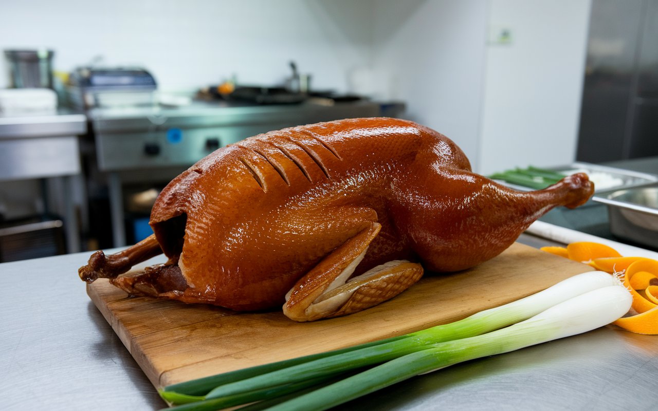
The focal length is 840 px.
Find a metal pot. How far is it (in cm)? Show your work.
Location: (30, 68)
Edges: (7, 63), (52, 72)
Size in pixels = √((52 − 7)² + (72 − 63)²) = 46 px
Real size ≈ 19.0 cm
Distance = focal length × real size / size in pixels = 840 × 19.0 / 46 = 347.0 cm
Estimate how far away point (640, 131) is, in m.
4.513
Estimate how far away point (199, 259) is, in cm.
138.1
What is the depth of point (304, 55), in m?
4.506
